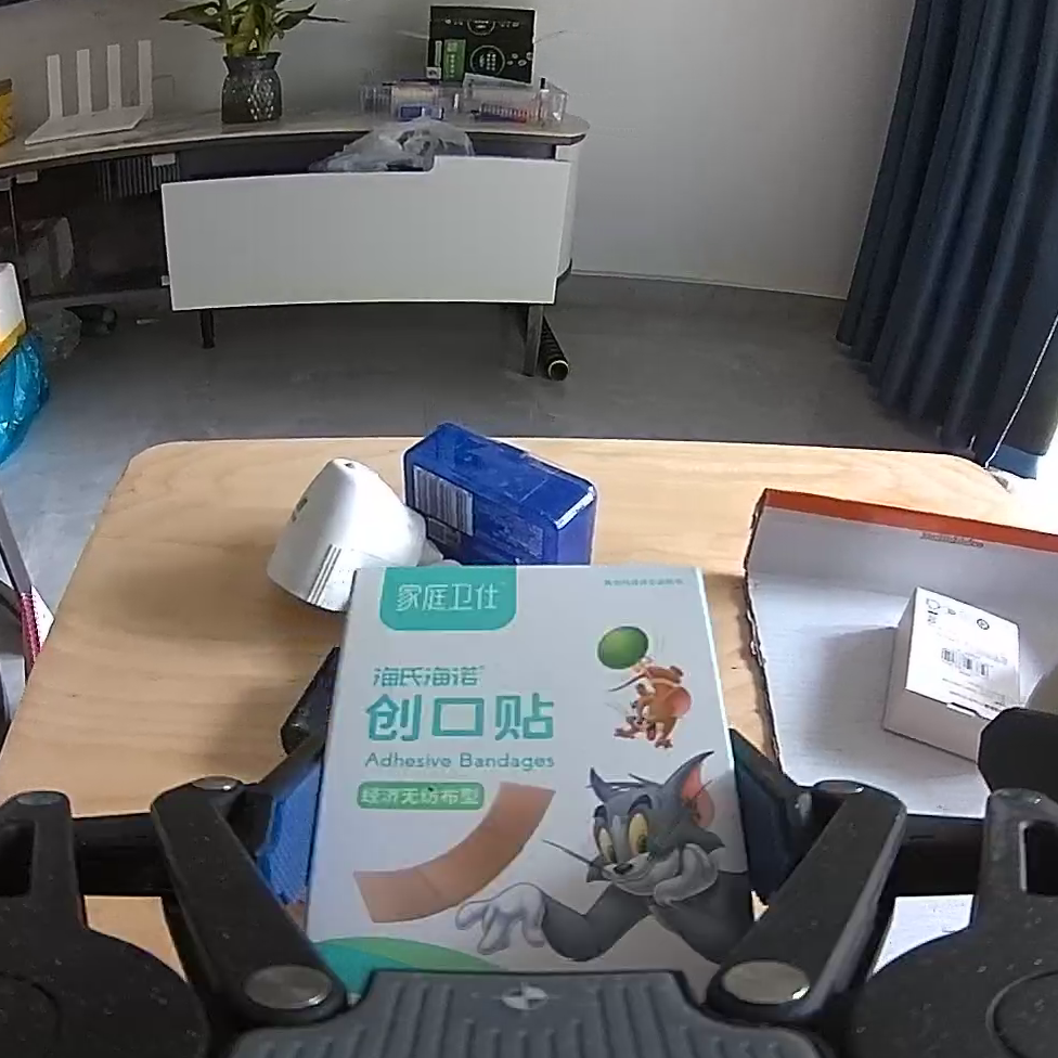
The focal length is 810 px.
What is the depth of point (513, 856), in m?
0.114
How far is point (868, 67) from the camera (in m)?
1.331
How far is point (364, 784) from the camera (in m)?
0.121
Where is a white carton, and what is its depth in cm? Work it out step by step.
Pixel: (525, 801)
Opposite edges: (324, 778), (732, 778)
Size in pixels = 732 - 324 = 408 px
True size ~ 6.4 cm
Depth = focal length * true size / size in pixels = 810 * 6.4 / 408 = 12.7 cm
